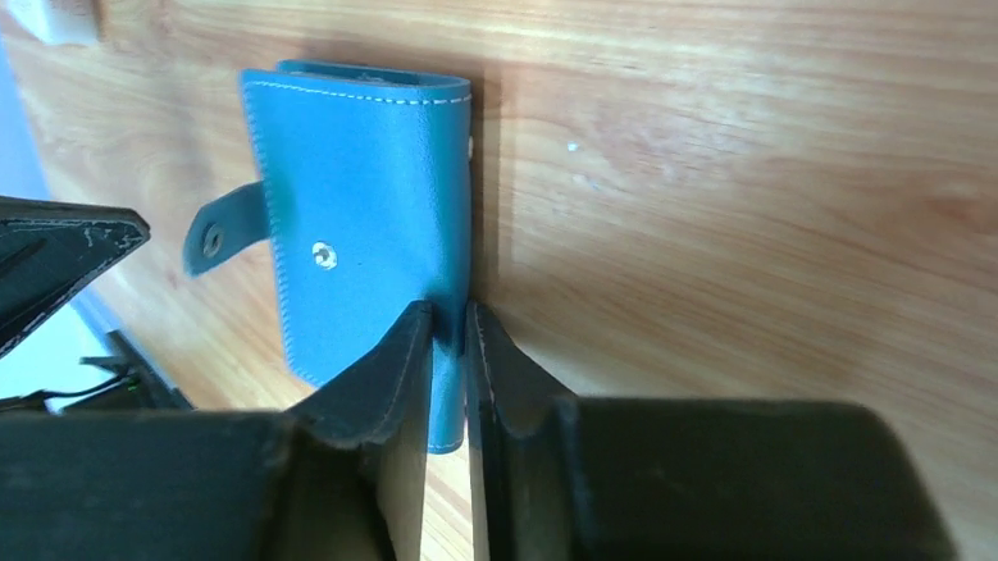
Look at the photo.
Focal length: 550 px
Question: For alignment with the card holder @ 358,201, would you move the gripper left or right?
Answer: left

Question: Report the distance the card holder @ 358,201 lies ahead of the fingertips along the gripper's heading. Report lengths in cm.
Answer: 2.0 cm

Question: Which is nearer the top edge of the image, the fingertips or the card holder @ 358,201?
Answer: the card holder @ 358,201

